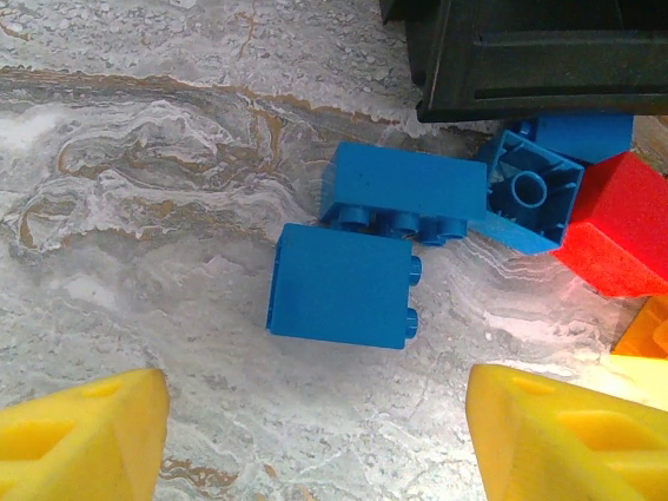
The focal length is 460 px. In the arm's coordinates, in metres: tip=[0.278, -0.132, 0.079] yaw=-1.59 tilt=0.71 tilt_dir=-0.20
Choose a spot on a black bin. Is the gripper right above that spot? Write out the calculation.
Black bin: at (551, 53)
Where the gripper would land: (285, 370)
Error right in the image ≈ 0.078 m
Error up in the image ≈ 0.099 m
Image right, in the arm's axes = (cos(yaw), sin(yaw)) = (cos(-1.59), sin(-1.59)) = (-0.019, -1.000)
Image up, in the arm's axes = (-sin(yaw), cos(yaw)) = (1.000, -0.019)
Move = error right * image right + error up * image up = 0.078 * (-0.019, -1.000) + 0.099 * (1.000, -0.019) = (0.098, -0.080) m
Target = tip + move = (0.278, -0.132) + (0.098, -0.080) = (0.376, -0.212) m
Distance to move = sqrt(0.098^2 + (-0.080)^2) = 0.127 m
Lined up (within 0.02 m)? 0.127 >= 0.02, so no
